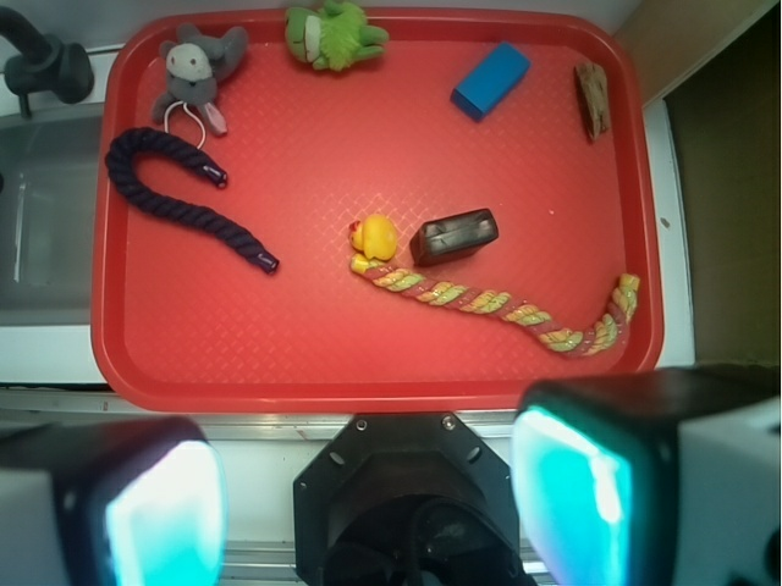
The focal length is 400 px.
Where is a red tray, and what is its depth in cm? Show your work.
Location: (307, 354)
Endpoints: (95, 214), (652, 207)
Size in pixels = √((652 − 95)² + (214 − 207)²) = 557 px
Physical size ≈ 41.6 cm
Distance from the camera = focal length × physical size ÷ size in pixels = 400 × 41.6 ÷ 557 = 29.9 cm
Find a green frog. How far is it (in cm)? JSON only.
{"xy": [331, 32], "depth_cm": 28.5}
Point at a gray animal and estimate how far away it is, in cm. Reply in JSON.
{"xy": [191, 73], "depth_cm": 27.7}
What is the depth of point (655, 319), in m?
0.287
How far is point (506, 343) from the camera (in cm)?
29.7
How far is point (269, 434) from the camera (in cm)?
29.5
